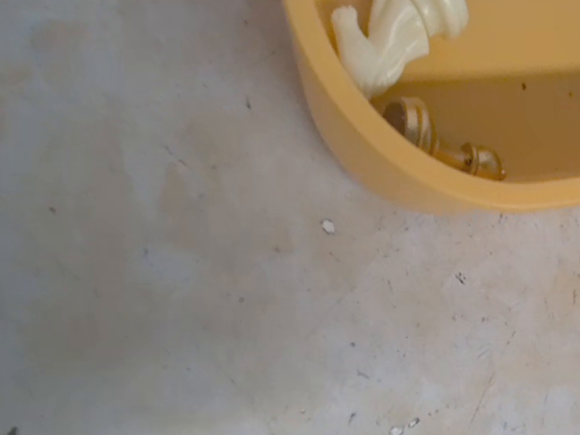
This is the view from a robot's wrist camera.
**Question:** Can you tell how far the spot at pixel (x=436, y=238) is from the camera in centimeters? Format: JSON
**Answer:** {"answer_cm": 19.4}

**Question:** Can you tell how far the spot at pixel (x=126, y=27) is from the camera in centimeters? Format: JSON
**Answer:** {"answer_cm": 19.5}

**Question:** Can you tell how far the spot at pixel (x=570, y=307) is from the camera in centimeters? Format: JSON
**Answer:** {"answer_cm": 19.4}

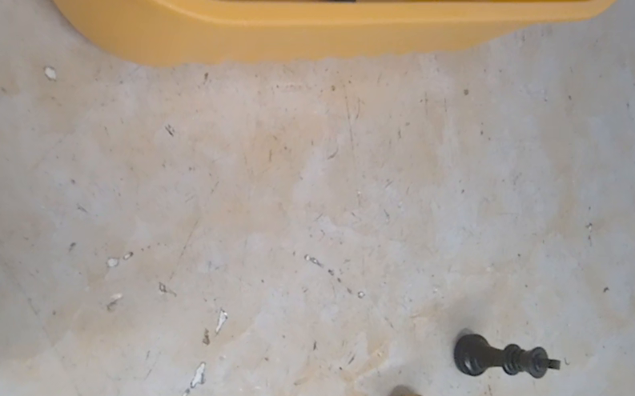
**Question:** Can you tell how far the spot at pixel (x=162, y=290) is from the camera in centimeters? Format: JSON
**Answer:** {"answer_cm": 19.0}

**Question:** Can you tell how far the spot at pixel (x=346, y=367) is from the camera in centimeters? Format: JSON
**Answer:** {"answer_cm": 23.6}

**Question:** Can you tell how far the spot at pixel (x=299, y=229) is from the camera in centimeters? Format: JSON
**Answer:** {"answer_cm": 22.9}

